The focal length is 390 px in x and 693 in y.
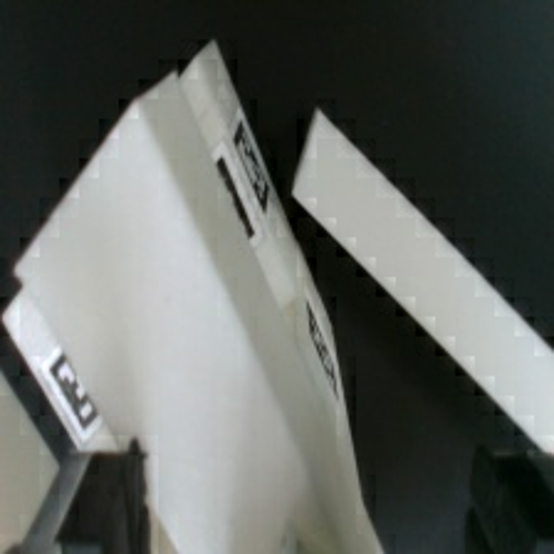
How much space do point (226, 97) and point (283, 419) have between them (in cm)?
8.9

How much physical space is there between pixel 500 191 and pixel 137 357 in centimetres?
16.0

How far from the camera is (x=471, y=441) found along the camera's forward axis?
19.0 cm

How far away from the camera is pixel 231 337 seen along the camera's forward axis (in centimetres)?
7.9

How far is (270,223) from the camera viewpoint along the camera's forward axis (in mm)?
148

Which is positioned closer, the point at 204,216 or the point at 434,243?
the point at 204,216

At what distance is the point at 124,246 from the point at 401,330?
140mm

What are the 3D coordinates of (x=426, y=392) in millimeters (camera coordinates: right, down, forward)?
(70, 32, 188)

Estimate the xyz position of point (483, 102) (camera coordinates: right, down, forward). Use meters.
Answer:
(0.087, -0.041, 0.168)

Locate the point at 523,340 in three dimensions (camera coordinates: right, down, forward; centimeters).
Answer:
(9.3, 1.5, 15.1)

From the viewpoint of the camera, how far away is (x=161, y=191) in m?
0.073

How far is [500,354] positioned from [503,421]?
0.046 metres

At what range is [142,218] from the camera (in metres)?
0.074

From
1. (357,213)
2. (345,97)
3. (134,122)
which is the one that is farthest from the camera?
(345,97)

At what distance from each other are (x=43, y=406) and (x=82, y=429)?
0.249 feet

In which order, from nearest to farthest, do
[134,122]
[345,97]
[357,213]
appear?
[134,122] < [357,213] < [345,97]

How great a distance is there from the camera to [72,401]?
14.2 centimetres

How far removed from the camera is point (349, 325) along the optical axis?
18.5cm

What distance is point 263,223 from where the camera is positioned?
14.1 cm

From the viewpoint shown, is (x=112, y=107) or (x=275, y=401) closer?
(x=275, y=401)

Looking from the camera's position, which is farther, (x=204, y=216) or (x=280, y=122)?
(x=280, y=122)

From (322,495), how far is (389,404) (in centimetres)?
11.3

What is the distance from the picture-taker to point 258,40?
170 millimetres
